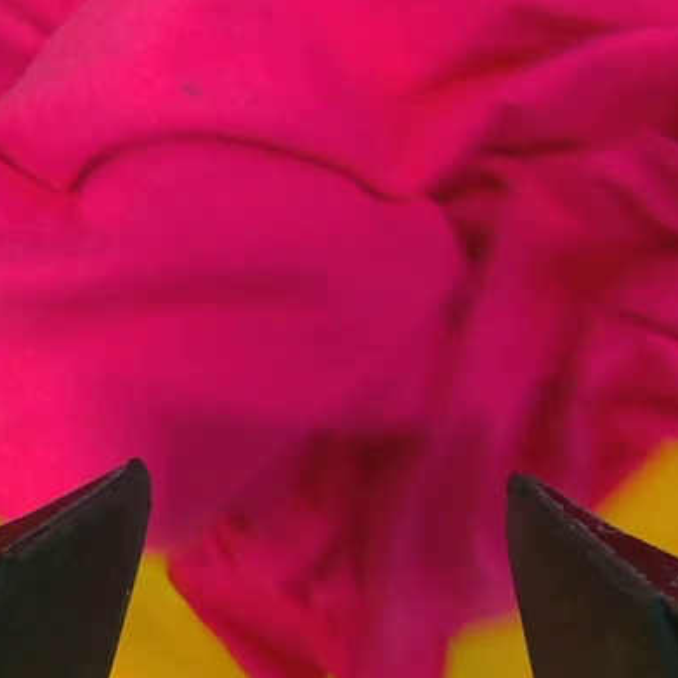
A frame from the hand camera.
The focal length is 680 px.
Question: How far does the hand need to go straight ahead to be even with the pink cloth at (345, 254)?
Answer: 4.0 cm

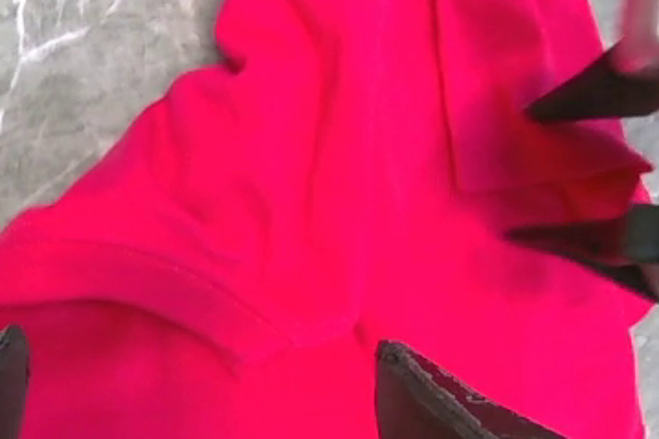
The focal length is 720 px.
Question: How far does the hand need to go straight ahead to be even with the cloth at (301, 208)?
Answer: 11.8 cm

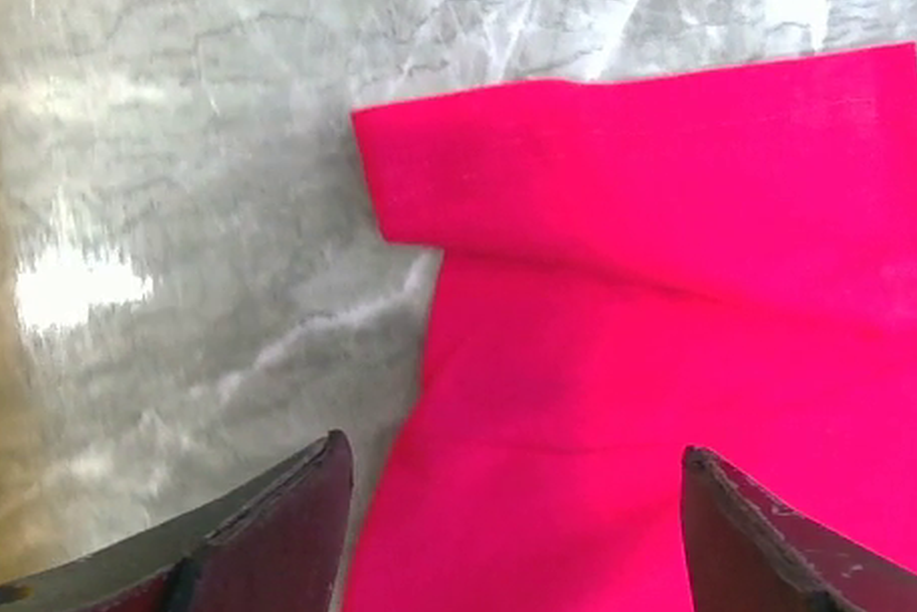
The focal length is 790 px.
Question: How far does the hand need to go straight ahead to be even with the cloth at (706, 260)?
Answer: 8.7 cm

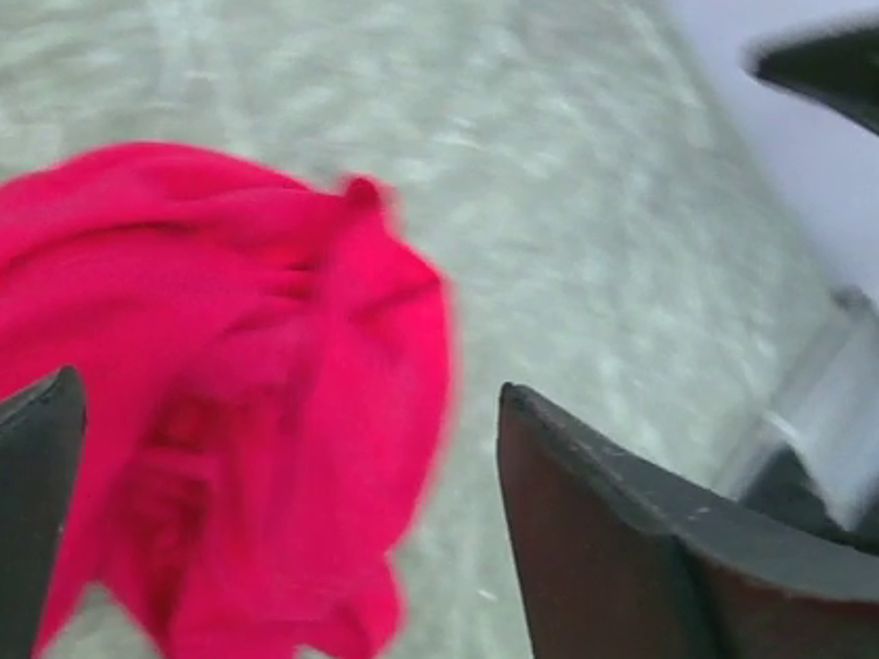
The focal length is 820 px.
Question: How far does the hand need to go straight ahead to be even with the cloth at (244, 315)?
Answer: 11.9 cm

